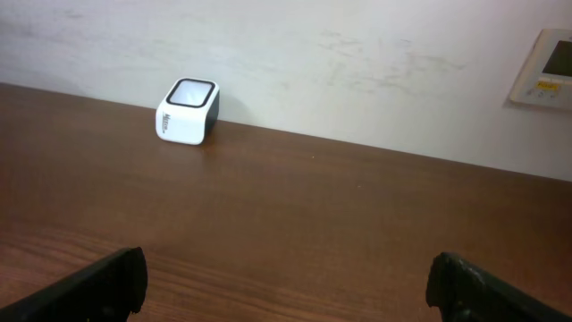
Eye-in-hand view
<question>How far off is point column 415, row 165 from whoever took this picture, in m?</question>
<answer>0.569 m.</answer>
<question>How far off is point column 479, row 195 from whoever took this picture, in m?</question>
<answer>0.498 m.</answer>
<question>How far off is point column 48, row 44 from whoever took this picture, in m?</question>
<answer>0.632 m.</answer>
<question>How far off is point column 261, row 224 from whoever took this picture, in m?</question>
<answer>0.366 m.</answer>
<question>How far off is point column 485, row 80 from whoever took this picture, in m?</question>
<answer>0.530 m.</answer>
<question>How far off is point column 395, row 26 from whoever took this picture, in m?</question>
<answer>0.512 m.</answer>
